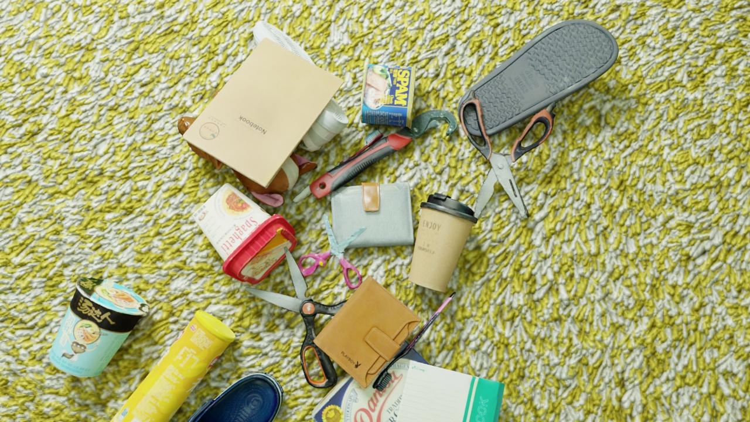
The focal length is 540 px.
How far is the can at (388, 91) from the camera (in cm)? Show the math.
Opposite edges: (388, 66), (388, 125)
Real size parallel to the image plane ≈ 9.7 cm
Apparent size = 125 − 66 = 59 px
Depth = focal length × real size / apparent size = 540 × 9.7 / 59 = 88.8 cm
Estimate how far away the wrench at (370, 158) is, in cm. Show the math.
Opposite edges: (303, 192), (454, 117)
Real size parallel to the image plane ≈ 27.8 cm
Apparent size = √((454 − 303)² + (192 − 117)²) = 169 px
Depth = focal length × real size / apparent size = 540 × 27.8 / 169 = 88.8 cm
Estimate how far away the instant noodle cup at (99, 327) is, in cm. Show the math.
Opposite edges: (117, 283), (80, 377)
Real size parallel to the image plane ≈ 15.0 cm
Apparent size = √((117 − 80)² + (377 − 283)²) = 101 px
Depth = focal length × real size / apparent size = 540 × 15.0 / 101 = 80.2 cm
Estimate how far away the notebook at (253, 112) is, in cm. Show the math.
Opposite edges: (300, 57), (223, 163)
Real size parallel to the image plane ≈ 19.3 cm
Apparent size = √((300 − 223)² + (163 − 57)²) = 131 px
Depth = focal length × real size / apparent size = 540 × 19.3 / 131 = 79.6 cm
